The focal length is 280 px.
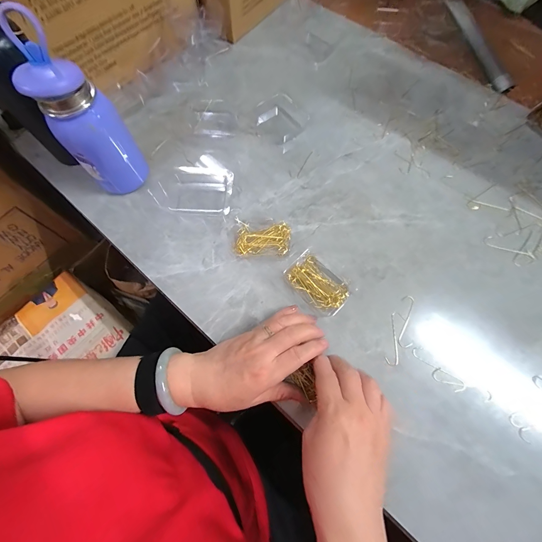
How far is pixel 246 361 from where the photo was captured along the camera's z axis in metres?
0.279

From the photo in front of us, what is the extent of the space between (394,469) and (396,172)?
37.6 centimetres

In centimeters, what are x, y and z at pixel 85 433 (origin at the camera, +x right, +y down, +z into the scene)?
(-15.1, 13.1, 22.3)

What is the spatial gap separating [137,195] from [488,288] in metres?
0.489

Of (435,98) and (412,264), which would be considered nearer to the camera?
(412,264)

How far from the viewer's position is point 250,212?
0.386 meters

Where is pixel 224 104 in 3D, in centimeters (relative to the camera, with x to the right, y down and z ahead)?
(-7.7, -27.5, 44.3)

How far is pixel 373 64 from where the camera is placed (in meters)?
0.492

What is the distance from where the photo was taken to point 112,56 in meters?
0.435

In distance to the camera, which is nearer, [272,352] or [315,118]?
[272,352]

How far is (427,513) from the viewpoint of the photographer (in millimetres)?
284

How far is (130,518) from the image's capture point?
19.6 cm

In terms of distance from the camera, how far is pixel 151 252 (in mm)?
371

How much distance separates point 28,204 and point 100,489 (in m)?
0.566

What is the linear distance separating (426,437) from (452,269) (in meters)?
0.201

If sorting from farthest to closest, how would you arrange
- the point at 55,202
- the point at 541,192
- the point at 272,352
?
the point at 55,202
the point at 541,192
the point at 272,352

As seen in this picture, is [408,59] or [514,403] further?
[408,59]

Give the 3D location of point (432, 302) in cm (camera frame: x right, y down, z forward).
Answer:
(19.9, 3.7, 35.2)

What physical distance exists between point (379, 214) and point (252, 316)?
0.227 m

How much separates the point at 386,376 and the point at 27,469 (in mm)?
326

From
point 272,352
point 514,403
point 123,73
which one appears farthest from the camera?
point 123,73

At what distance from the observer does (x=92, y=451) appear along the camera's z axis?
21.7cm

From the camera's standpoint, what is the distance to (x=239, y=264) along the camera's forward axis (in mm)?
364
